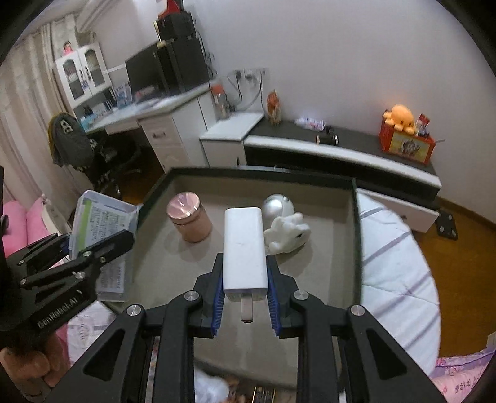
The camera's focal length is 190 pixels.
[request] Please work out how wide the white charger is. Use inches.
[reply] 0.9 inches
[request] What's the camera depth reading for the white charger in inches?
[reply] 3.8 inches
